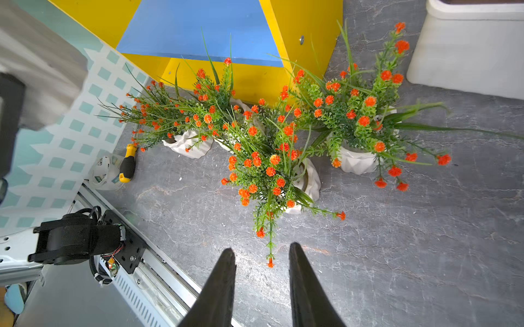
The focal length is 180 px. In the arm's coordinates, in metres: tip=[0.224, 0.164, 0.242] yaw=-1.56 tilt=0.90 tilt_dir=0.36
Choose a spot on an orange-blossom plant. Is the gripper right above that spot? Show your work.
Orange-blossom plant: pixel (266, 166)
Going straight down, the gripper lands at: (315, 243)
Error right in the picture ≈ -0.022 m
Error up in the picture ≈ 0.074 m
Picture right, in the arm's axes = (cos(yaw), sin(yaw)) = (cos(-1.56), sin(-1.56)) = (0.011, -1.000)
Picture up, in the arm's axes = (-sin(yaw), cos(yaw)) = (1.000, 0.011)
Move = error right * picture right + error up * picture up = -0.022 * (0.011, -1.000) + 0.074 * (1.000, 0.011) = (0.074, 0.023) m
New position = tip + move = (0.224, 0.164) + (0.074, 0.023) = (0.298, 0.187) m
Distance to move = sqrt(0.074^2 + 0.023^2) = 0.077 m
Lined up (within 0.02 m)? 0.077 >= 0.02, so no
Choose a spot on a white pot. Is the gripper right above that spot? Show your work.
White pot: pixel (184, 140)
Going straight down, the gripper lands at: (315, 243)
Error right in the picture ≈ -0.234 m
Error up in the picture ≈ 0.182 m
Picture right, in the arm's axes = (cos(yaw), sin(yaw)) = (cos(-1.56), sin(-1.56)) = (0.011, -1.000)
Picture up, in the arm's axes = (-sin(yaw), cos(yaw)) = (1.000, 0.011)
Move = error right * picture right + error up * picture up = -0.234 * (0.011, -1.000) + 0.182 * (1.000, 0.011) = (0.179, 0.236) m
New position = tip + move = (0.224, 0.164) + (0.179, 0.236) = (0.403, 0.400) m
Distance to move = sqrt(0.179^2 + 0.236^2) = 0.296 m
Lined up (within 0.02 m)? 0.296 >= 0.02, so no
